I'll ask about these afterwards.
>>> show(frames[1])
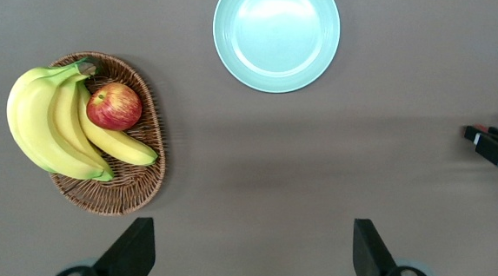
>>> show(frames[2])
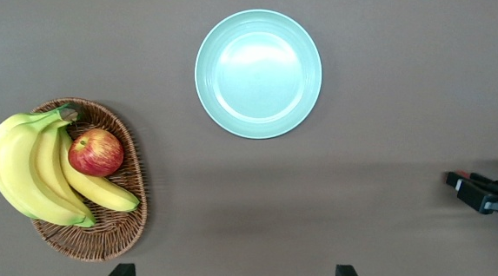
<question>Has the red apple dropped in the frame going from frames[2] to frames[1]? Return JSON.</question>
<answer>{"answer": "no"}</answer>
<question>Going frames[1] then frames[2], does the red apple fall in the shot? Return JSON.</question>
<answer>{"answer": "yes"}</answer>
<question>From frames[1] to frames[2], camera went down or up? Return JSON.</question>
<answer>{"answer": "up"}</answer>
